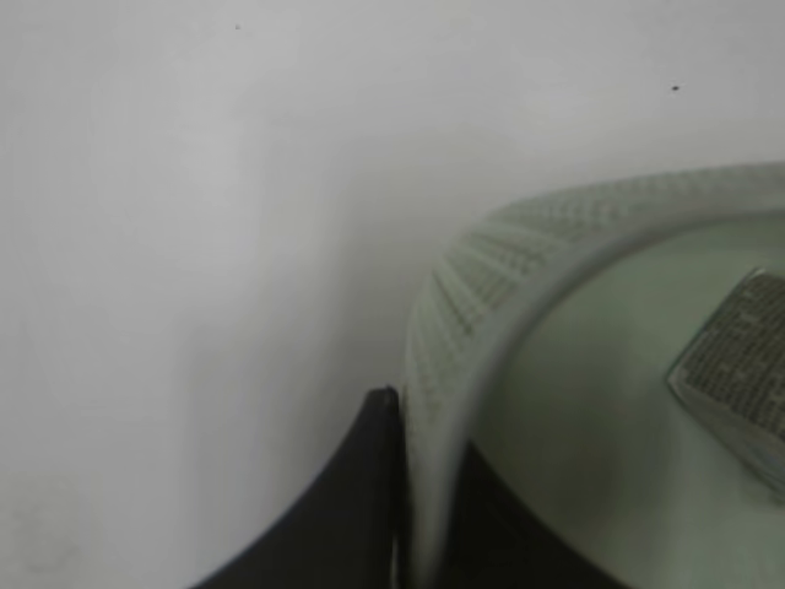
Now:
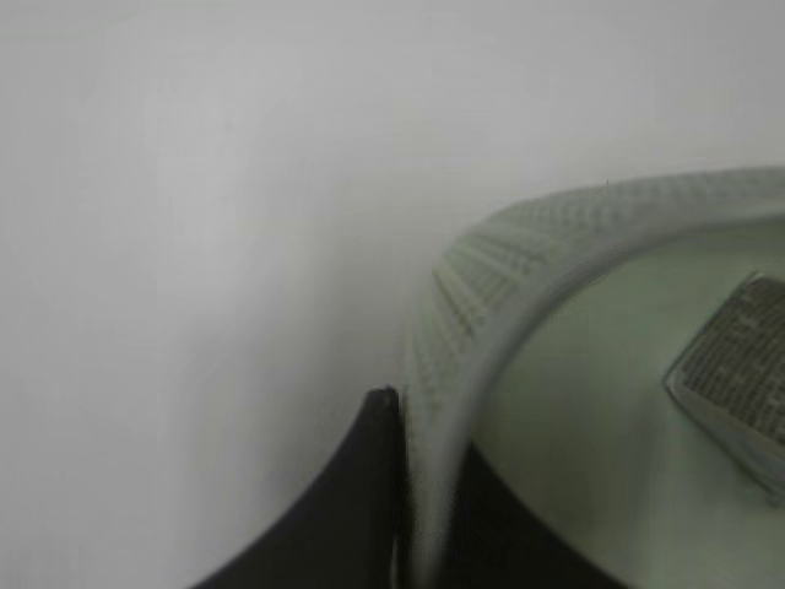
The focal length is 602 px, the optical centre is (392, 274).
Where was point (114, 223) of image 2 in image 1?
[103, 58]
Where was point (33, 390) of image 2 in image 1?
[21, 270]
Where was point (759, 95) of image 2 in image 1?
out of view
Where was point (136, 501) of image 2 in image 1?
[153, 403]
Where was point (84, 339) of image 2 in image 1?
[77, 207]
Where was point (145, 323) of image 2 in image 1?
[150, 189]
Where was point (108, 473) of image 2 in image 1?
[118, 370]
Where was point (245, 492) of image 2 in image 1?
[281, 395]
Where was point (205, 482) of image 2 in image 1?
[233, 383]
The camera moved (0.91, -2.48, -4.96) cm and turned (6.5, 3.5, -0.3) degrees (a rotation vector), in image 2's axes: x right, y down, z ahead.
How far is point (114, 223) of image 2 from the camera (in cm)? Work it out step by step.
Match in image 1: (103, 58)
Lens distortion: small
Corrected for the turn = (103, 58) rotated by (-6.5, -3.5, 0.3) degrees = (68, 125)
Disparity in y = 125 - 223 = -98 px
Pixels from centre = 125 - 274 = -149 px
Depth = (focal length * move down - pixels from centre * move ahead) / disparity = (602 * (-2.48) - (-149) * (-4.96)) / (-98) = (-1492.96 - 739.04) / (-98) = -2232 / (-98) = 22.8 cm
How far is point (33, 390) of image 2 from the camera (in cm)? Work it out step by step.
Match in image 1: (21, 270)
Lens distortion: small
Corrected for the turn = (21, 270) rotated by (-6.5, -3.5, 0.3) degrees = (-34, 338)
Disparity in x = -34 - 33 = -67 px
Pixels from centre = -34 - 392 = -426 px
Depth = (focal length * move right - pixels from centre * move ahead) / disparity = (602 * 0.91 - (-426) * (-4.96)) / (-67) = (547.82 - 2112.96) / (-67) = -1565.14 / (-67) = 23.4 cm
